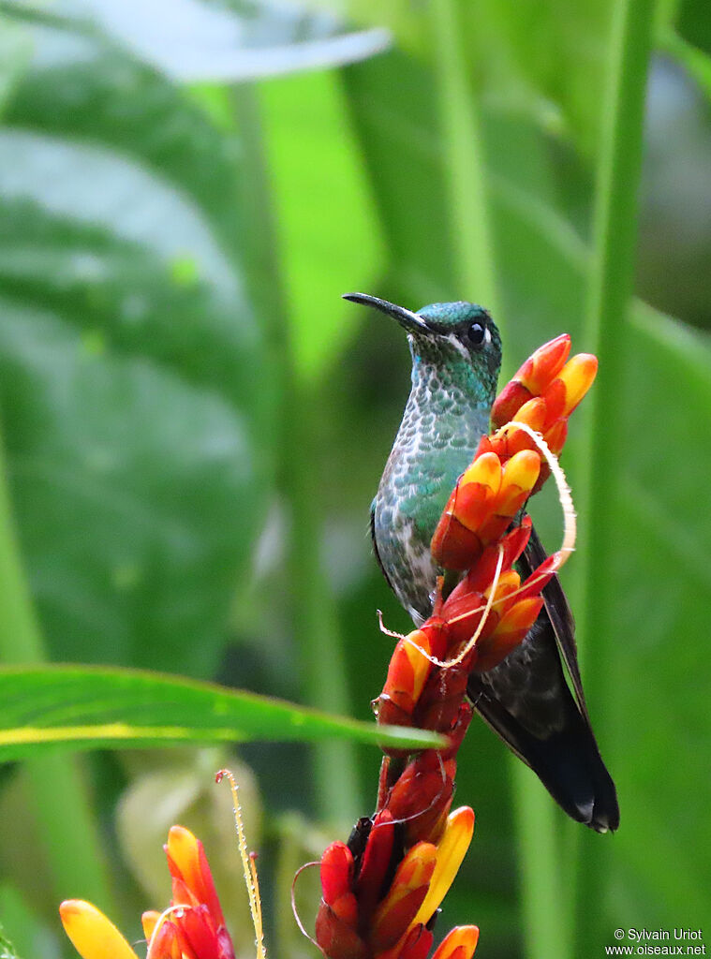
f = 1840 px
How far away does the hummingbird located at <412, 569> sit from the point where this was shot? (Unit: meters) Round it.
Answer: 0.33
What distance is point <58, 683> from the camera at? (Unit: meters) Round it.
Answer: 0.25
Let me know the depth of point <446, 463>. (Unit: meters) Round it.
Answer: 0.33
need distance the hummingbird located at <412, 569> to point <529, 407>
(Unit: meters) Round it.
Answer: 0.06
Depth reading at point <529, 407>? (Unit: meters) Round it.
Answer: 0.28
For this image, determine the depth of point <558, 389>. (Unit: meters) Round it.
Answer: 0.28
